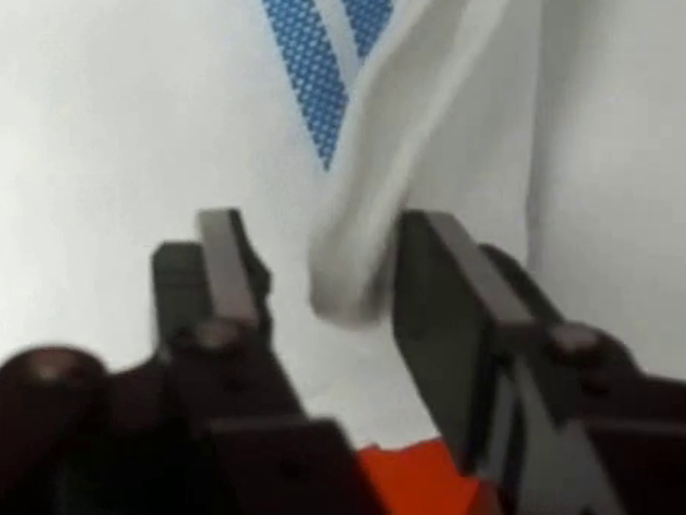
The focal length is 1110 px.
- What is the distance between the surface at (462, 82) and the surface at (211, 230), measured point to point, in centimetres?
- ~4.9cm.
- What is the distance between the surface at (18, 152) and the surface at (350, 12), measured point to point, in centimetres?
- ~7.7cm.
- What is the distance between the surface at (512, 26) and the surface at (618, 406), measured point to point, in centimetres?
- ~8.4cm.
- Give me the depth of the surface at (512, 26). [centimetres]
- ~18.9cm.
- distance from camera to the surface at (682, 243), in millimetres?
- ~214mm.
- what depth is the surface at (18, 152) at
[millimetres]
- ~233mm.
